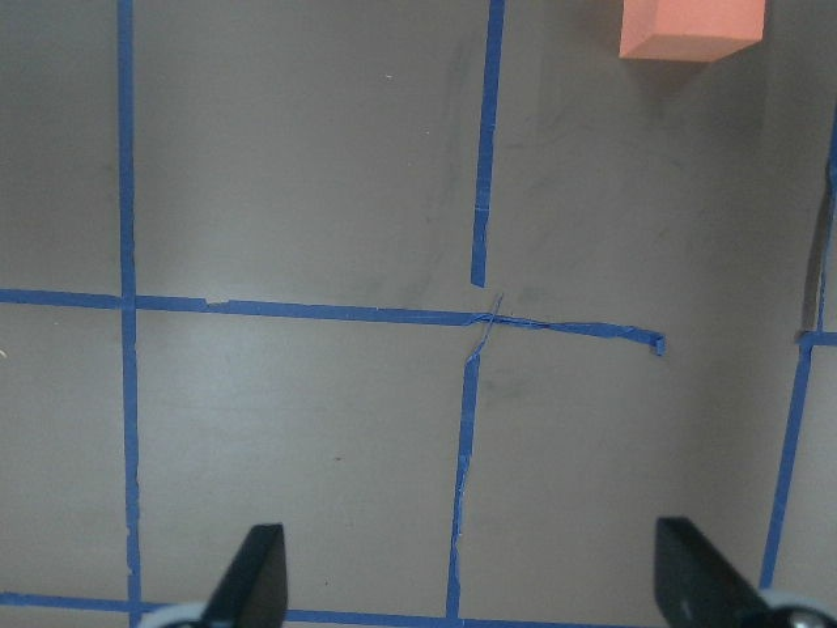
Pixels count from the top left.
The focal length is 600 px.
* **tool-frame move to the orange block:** Right 12.3 cm, then up 20.2 cm, then forward 20.0 cm
